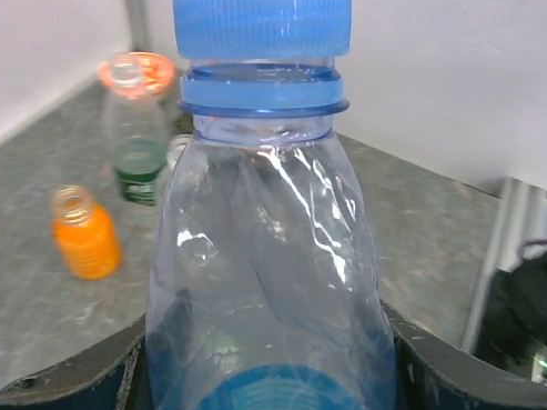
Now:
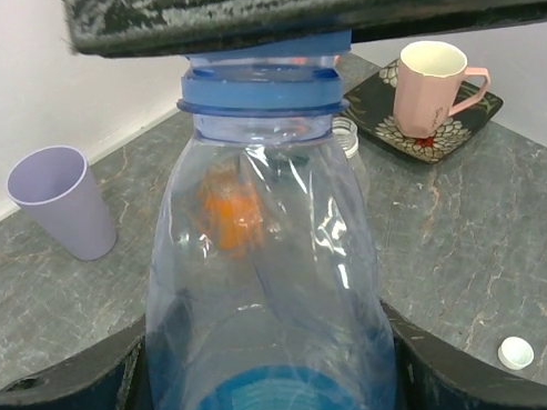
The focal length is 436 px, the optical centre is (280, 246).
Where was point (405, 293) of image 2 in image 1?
hidden
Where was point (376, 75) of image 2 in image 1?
hidden
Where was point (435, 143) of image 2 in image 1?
hidden
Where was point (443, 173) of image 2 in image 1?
hidden
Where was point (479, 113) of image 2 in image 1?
hidden
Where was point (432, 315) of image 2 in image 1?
hidden
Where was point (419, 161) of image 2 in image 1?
hidden
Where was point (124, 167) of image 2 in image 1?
out of view
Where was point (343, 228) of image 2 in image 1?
moved
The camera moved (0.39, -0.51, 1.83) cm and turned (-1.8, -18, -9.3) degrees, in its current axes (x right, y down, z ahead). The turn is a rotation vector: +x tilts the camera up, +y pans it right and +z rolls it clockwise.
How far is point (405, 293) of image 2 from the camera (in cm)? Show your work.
Match in image 1: hidden, so can't triangulate
Depth by eye ≈ 50.1 cm
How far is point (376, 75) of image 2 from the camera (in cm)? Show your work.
Match in image 1: hidden, so can't triangulate
Depth by eye ≈ 70.6 cm
